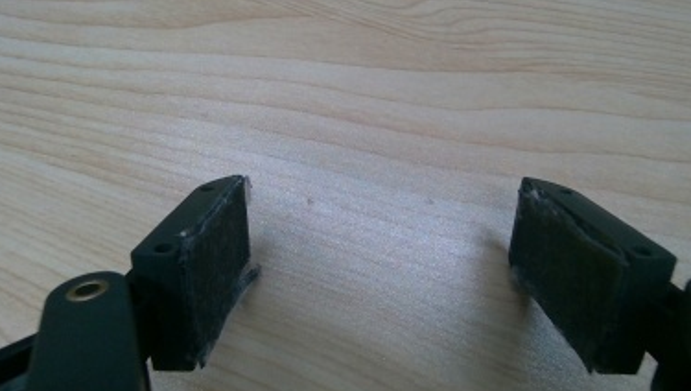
Query: Depth-wise, which is further back, point column 273, row 327 or point column 599, row 235? Answer in JSON.
Result: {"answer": "point column 273, row 327"}
Query: How far would I have to move to get from point column 273, row 327 to point column 599, row 235 in a straight line in inches? Answer in JSON.
Result: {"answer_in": 2.8}
Query: Of the two, point column 607, row 26 and point column 406, row 384, which one is farther back? Answer in JSON.
Result: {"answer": "point column 607, row 26"}
Query: Is point column 10, row 205 more remote from the camera than point column 660, row 325? Answer in JSON.
Result: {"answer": true}
Query: What's the spatial distance between point column 607, row 26 and point column 526, row 268 in inches? Answer in JSON.
Result: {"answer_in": 4.2}
Query: what depth is point column 526, row 268 at
In inches, please. Answer in JSON.
Result: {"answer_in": 3.7}
